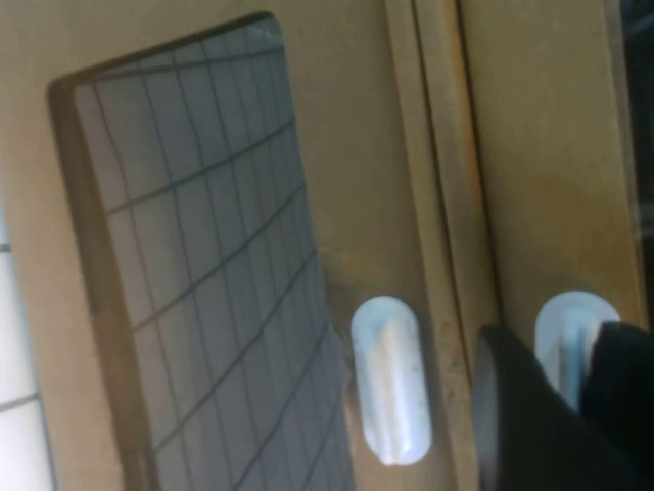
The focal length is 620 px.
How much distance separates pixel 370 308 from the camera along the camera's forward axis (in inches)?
5.61

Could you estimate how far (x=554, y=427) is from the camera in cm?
8.0

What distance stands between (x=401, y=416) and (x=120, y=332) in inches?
3.64

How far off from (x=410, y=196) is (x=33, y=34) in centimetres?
12.2

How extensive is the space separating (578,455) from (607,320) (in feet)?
0.175

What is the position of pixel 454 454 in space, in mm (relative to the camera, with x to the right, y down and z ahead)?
(31, 46, 142)

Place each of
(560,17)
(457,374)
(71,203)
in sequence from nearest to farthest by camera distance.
1. (560,17)
2. (457,374)
3. (71,203)

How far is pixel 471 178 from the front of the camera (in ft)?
0.415

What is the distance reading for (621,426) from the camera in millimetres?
107

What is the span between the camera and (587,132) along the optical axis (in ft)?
0.381

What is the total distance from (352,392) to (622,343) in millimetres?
64

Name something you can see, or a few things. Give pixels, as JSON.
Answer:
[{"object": "clear window", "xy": [204, 266]}]

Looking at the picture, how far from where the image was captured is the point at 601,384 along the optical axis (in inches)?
4.48

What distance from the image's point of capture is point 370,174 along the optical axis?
0.452ft

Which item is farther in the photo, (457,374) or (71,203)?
(71,203)

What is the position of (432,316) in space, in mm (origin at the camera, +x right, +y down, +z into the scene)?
(25, 14, 137)

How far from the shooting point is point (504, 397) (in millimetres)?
88
